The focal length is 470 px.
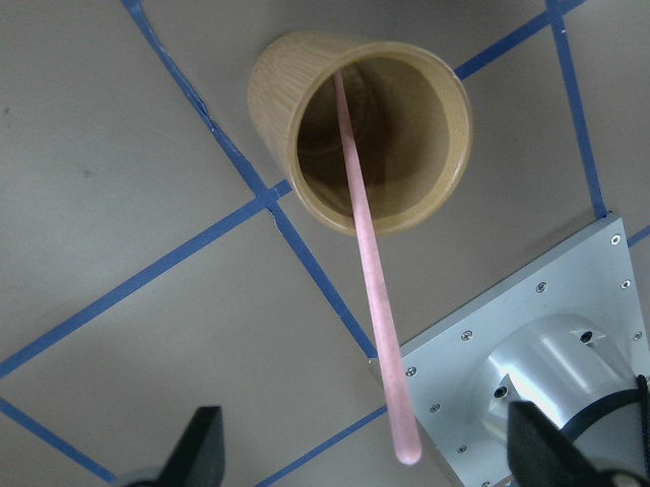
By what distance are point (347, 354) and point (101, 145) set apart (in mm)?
252

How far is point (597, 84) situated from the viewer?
1.175ft

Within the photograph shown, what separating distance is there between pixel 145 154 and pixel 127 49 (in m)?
0.06

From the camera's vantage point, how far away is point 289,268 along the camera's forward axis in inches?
14.00

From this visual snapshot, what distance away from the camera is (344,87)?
0.971ft

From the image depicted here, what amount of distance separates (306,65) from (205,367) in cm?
26.4

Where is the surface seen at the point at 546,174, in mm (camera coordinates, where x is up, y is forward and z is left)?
(56, 382, -178)

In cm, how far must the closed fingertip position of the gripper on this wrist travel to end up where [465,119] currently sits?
12.5

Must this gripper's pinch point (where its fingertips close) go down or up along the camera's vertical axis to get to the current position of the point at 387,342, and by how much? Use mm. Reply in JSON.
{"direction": "up", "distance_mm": 23}

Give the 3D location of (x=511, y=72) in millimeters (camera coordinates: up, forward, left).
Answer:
(121, 334, -130)

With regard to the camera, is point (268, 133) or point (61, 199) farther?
point (61, 199)

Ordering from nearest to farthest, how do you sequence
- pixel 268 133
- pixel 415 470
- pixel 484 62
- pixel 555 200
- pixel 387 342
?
1. pixel 387 342
2. pixel 268 133
3. pixel 484 62
4. pixel 555 200
5. pixel 415 470

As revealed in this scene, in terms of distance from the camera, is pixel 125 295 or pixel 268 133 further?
pixel 125 295

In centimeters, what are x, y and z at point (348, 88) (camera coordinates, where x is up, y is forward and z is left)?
(9.7, 29.6, -1.4)

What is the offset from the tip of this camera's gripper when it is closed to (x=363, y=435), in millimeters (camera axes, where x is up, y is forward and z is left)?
(-130, 301, -23)

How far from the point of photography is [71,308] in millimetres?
322

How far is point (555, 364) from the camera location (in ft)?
1.35

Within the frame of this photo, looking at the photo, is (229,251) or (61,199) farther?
(229,251)

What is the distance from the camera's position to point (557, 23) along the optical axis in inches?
12.90

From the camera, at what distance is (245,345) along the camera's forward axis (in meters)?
0.38

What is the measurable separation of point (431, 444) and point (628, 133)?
0.34m

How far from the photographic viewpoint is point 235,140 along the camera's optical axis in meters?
0.30

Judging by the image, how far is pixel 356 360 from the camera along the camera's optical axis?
0.41m

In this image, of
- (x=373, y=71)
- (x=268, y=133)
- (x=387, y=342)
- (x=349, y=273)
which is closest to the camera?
(x=387, y=342)

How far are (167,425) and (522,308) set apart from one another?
12.78 inches

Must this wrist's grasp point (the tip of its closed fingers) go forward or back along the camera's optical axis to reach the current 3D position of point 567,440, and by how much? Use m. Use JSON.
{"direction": "back", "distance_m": 0.040}

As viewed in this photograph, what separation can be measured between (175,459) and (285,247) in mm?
238
